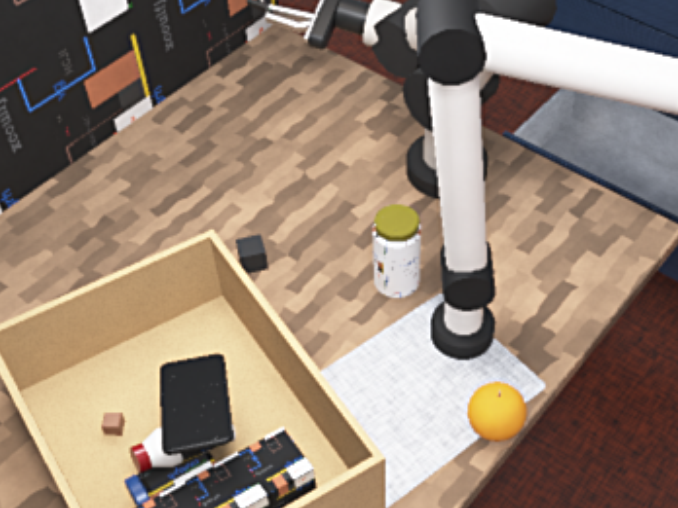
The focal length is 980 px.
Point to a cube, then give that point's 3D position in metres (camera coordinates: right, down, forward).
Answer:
(252, 254), at (-0.117, 0.001, 1.350)

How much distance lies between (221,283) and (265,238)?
128 millimetres

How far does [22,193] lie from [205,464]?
0.588 m

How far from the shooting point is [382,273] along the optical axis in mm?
1299

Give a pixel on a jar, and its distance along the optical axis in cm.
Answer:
(396, 250), 125.4 cm

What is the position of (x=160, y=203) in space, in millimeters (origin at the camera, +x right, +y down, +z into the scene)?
(-260, -73, 1472)

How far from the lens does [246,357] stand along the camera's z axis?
1273mm

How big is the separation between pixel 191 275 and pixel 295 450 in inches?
12.11

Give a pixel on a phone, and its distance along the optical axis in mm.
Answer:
(195, 403), 1095 mm

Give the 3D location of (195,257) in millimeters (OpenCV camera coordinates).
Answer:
(-181, 6, 1268)

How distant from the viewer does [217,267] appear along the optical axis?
4.251 ft

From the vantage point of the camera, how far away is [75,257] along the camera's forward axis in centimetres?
140.6

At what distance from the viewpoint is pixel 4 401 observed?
4.095 ft

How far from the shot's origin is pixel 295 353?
1.136 m

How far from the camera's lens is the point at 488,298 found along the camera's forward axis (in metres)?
1.170

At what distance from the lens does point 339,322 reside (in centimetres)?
130.9

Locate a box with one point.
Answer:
(215, 505)
